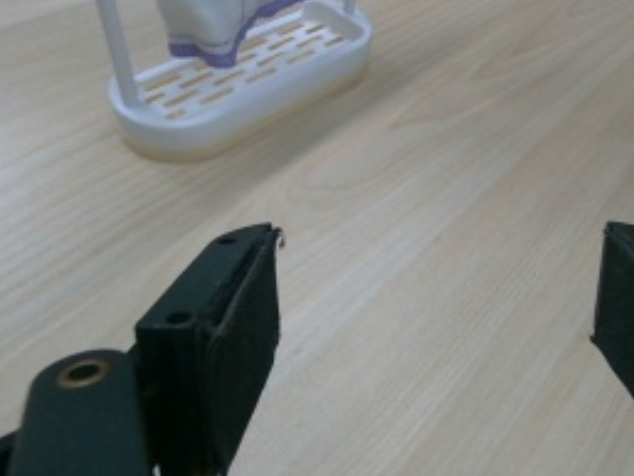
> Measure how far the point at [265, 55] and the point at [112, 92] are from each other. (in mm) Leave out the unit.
95
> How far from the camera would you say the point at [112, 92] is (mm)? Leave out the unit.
280
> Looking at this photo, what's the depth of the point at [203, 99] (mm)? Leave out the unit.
305
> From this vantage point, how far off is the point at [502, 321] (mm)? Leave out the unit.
237
